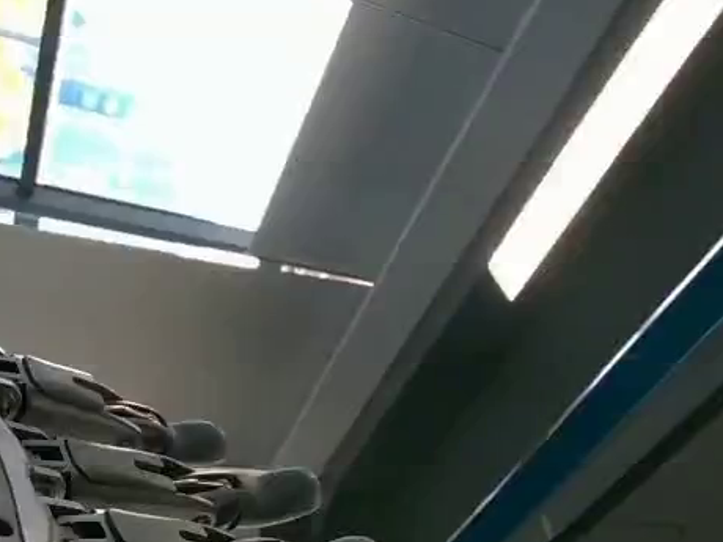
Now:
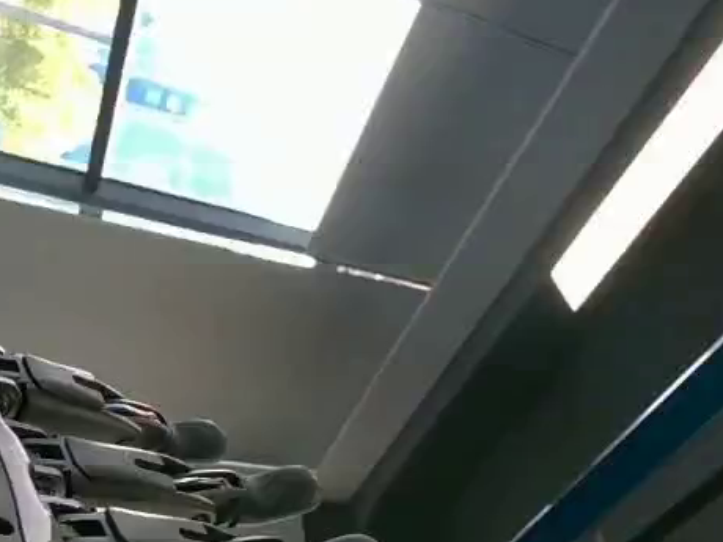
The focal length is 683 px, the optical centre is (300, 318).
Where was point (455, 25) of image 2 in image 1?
[386, 23]
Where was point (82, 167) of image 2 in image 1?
[15, 174]
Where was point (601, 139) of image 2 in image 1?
[531, 132]
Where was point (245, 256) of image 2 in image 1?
[189, 260]
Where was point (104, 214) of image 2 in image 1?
[40, 222]
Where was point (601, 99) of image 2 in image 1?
[529, 94]
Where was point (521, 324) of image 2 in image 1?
[462, 316]
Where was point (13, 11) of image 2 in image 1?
out of view
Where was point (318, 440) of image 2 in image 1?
[270, 438]
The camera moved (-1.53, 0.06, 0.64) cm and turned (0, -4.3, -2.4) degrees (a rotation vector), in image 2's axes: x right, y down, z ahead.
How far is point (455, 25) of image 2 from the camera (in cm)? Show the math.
In image 1: (386, 23)
Lens distortion: small
Corrected for the turn = (386, 23) rotated by (0, 4.3, 2.4) degrees = (451, 24)
Disparity in x = 451 − 455 = -4 px, too small to triangulate
Depth by eye ≈ 277.7 cm
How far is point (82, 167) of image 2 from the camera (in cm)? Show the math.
In image 1: (15, 174)
Lens distortion: small
Corrected for the turn = (15, 174) rotated by (0, 4.3, 2.4) degrees = (79, 168)
Disparity in x = 79 − 82 = -3 px, too small to triangulate
Depth by eye ≈ 339.2 cm
